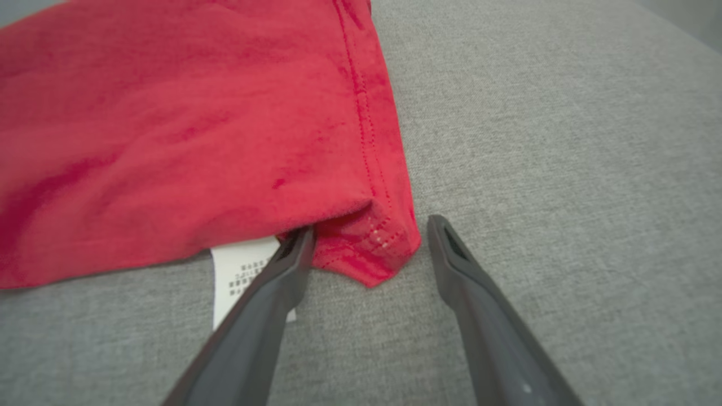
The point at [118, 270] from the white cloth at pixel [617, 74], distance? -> I can't answer that: there isn't a white cloth in the photo.
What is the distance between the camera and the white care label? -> 9.3 centimetres
